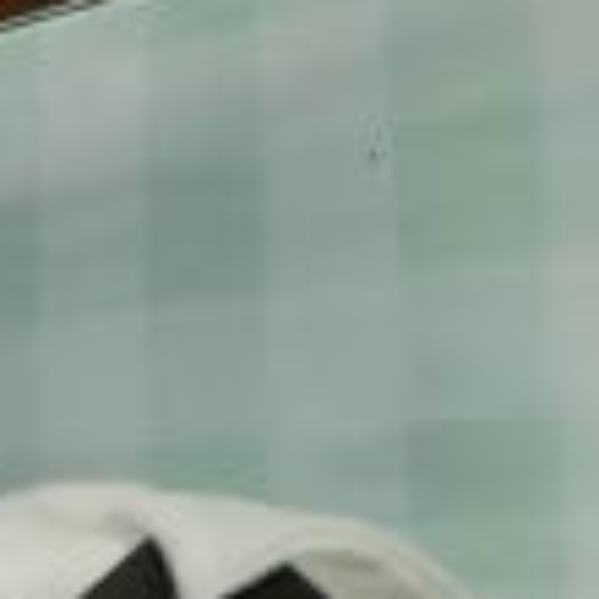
**Depth estimate for the surface at x=563, y=509, please. Give it in cm. A rough figure will do.**
30 cm

**Report the point-to-point distance between the surface at x=563, y=509 and the surface at x=449, y=182. Give it in cm. A rough figure will do.**
9 cm

**The surface at x=449, y=182 closer than 50 cm to the lens?**
Yes

**depth from camera for the surface at x=378, y=84
Give it in cm. A rough figure will do.**
34 cm

**How far away does the surface at x=590, y=345 sit from the point where this was shot (cm)? A rough figure will do.**
30 cm

**How much distance lies between the surface at x=492, y=215 and the surface at x=220, y=487, point to point (cm)? A rough figure will do.**
10 cm

